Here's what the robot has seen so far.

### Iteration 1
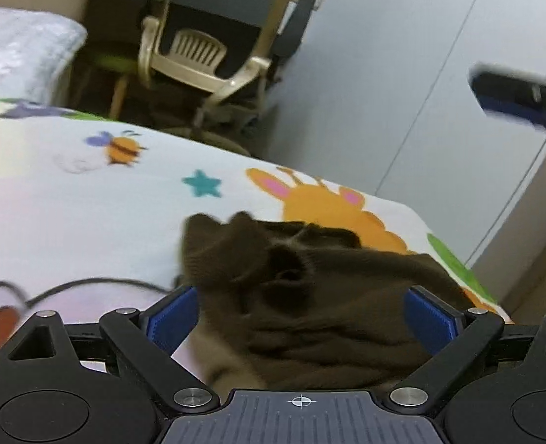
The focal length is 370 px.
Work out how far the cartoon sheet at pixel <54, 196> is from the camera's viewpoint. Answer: Approximately 29.4 centimetres.
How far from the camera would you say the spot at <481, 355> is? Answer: Approximately 7.3 centimetres.
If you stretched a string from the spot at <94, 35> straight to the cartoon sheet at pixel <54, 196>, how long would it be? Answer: Approximately 141.6 centimetres.
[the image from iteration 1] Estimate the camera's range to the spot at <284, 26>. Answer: Approximately 103.1 centimetres.
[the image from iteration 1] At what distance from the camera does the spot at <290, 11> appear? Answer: Approximately 110.9 centimetres.

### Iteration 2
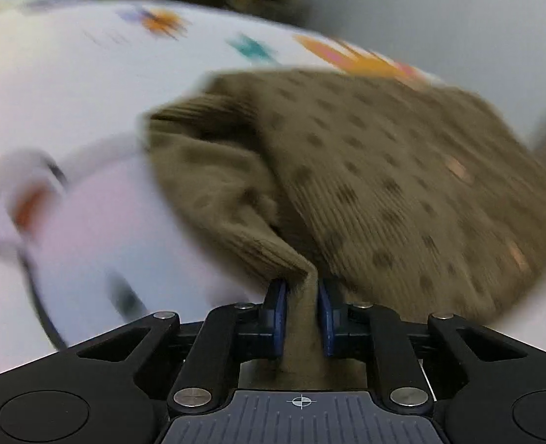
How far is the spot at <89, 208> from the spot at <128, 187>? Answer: Approximately 2.7 centimetres.
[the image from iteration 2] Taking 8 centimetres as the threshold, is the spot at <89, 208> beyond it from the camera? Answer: Yep.
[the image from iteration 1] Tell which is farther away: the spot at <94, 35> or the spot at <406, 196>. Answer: The spot at <94, 35>.

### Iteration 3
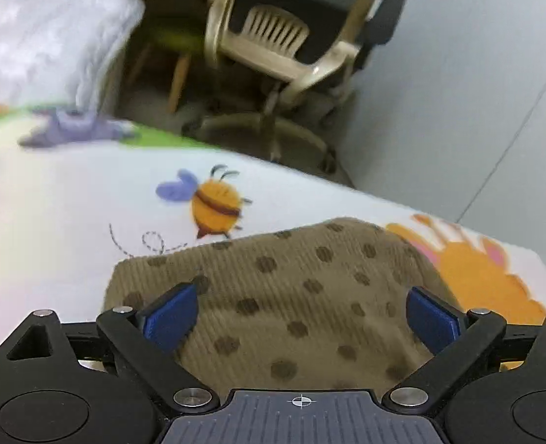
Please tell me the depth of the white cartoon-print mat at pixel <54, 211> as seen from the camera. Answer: Approximately 22.4 centimetres.
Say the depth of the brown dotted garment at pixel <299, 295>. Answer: Approximately 14.3 centimetres.
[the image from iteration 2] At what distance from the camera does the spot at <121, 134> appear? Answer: Approximately 22.1 centimetres.
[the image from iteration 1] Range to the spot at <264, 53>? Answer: Approximately 108.0 centimetres.
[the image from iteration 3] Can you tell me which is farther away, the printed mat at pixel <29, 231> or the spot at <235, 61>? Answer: The spot at <235, 61>.
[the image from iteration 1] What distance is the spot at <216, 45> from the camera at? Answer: Approximately 109.6 centimetres.
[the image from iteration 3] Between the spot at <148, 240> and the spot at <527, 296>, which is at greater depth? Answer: The spot at <527, 296>.
